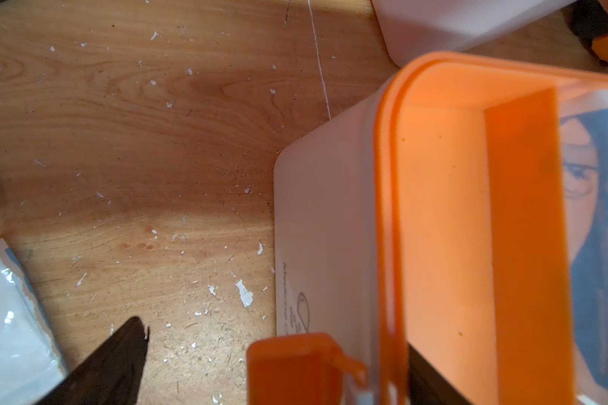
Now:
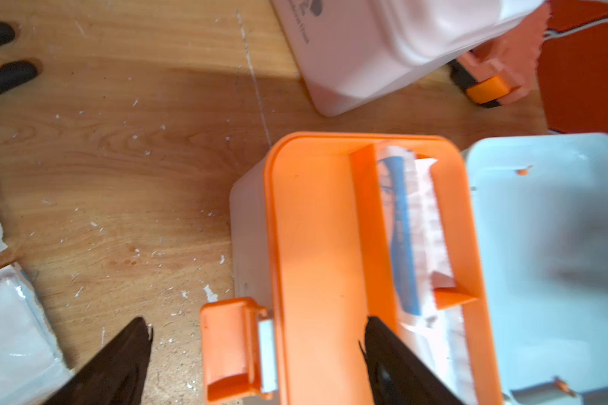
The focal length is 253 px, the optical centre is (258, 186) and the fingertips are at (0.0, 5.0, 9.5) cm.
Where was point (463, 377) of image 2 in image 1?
out of view
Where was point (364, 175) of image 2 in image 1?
[517, 144]
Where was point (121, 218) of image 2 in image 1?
[134, 189]
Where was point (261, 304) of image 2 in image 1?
[352, 356]
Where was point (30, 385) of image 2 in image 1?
[24, 390]
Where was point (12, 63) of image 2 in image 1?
out of view
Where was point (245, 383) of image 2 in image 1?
out of view
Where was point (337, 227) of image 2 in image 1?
[465, 228]
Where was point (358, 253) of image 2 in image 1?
[489, 269]
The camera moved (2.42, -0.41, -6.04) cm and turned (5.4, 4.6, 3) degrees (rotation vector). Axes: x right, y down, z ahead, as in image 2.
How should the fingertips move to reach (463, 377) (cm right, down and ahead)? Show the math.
In image 1: out of view, so can't triangulate
Depth ≈ 18.2 cm
Right of the camera ≈ 14.8 cm
Down from the camera ≈ 13.0 cm
From the fingertips = (right, down, depth) - fingertips = (14.8, 13.0, 18.2) - (0.0, 5.0, 9.5) = (14.8, 8.0, 8.7) cm
Between the fingers? no
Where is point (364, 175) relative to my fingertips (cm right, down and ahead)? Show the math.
In image 1: (517, 144)
Lens distortion: small
Corrected for the turn = (517, 144) rotated by (-5.4, -4.6, -3) degrees = (474, 159)
Disparity in x = 474 - 364 = 110 px
Pixels from centre = 474 - 258 = 216 px
Depth = (focal length × move right - pixels from centre × move ahead) / disparity = (253 × 2.42 - 216 × (-6.04)) / 110 = (612.26 - (-1304.64)) / 110 = 1916.9 / 110 = 17.4 cm
Right of the camera = (x - centre x) × depth / focal length = (364 - 258) × 17.4 / 253 = 7.3 cm
Down from the camera = (y - centre y) × depth / focal length = (175 - 186) × 17.4 / 253 = -0.8 cm
From the fingertips = (right, down, depth) - fingertips = (7.3, -0.8, 17.4) - (0.0, 5.0, 9.5) = (7.3, -5.8, 7.9) cm
Between the fingers? no
